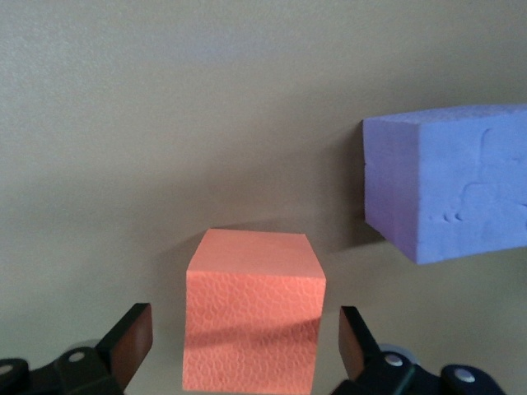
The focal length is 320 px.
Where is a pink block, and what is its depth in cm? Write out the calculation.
Pixel: (257, 283)
Edges: (187, 309), (320, 315)
Size in the image = √((320 - 187)² + (315 - 309)²) = 133 px
Actual size ≈ 5.4 cm
Depth = focal length · actual size / size in the image = 320 · 5.4 / 133 = 13.0 cm
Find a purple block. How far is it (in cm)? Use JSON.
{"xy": [447, 168], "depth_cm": 12.6}
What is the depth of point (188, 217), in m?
0.184
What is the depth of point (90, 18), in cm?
14.6
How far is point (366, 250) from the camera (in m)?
0.202
